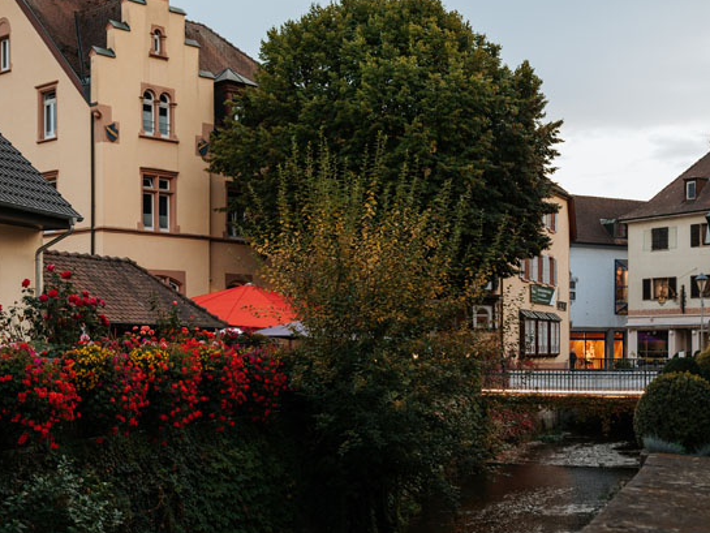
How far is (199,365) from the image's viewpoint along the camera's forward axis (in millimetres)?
13773

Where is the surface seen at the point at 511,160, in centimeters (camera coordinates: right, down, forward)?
(468, -316, 3275)

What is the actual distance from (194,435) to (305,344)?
9.72ft

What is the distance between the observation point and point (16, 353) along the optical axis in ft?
35.3

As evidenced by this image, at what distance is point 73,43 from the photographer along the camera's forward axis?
115 ft

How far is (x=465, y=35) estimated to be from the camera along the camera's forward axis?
3337 centimetres

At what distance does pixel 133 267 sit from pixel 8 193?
636 centimetres

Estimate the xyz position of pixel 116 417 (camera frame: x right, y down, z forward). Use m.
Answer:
(-2.70, 1.71, 12.18)

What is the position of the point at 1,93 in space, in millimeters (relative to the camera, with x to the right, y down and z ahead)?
(-11788, -5790, 35759)

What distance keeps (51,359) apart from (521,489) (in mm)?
14187

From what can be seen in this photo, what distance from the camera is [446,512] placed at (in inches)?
818

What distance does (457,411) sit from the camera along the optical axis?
17094mm

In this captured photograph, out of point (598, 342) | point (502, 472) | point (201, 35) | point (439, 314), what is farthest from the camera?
point (598, 342)

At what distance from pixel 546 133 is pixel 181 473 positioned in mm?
23759

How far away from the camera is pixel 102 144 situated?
33.1 meters

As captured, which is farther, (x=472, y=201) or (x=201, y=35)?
(x=201, y=35)

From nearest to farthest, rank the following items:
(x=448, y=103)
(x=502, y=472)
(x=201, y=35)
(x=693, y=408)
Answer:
(x=693, y=408)
(x=502, y=472)
(x=448, y=103)
(x=201, y=35)

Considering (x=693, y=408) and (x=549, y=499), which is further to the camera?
(x=549, y=499)

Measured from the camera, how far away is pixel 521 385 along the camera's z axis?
37773 mm

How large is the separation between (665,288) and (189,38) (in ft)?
129

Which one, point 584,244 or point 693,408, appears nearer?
point 693,408

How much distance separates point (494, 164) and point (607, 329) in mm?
45633

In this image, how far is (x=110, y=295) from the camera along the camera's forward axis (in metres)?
24.1
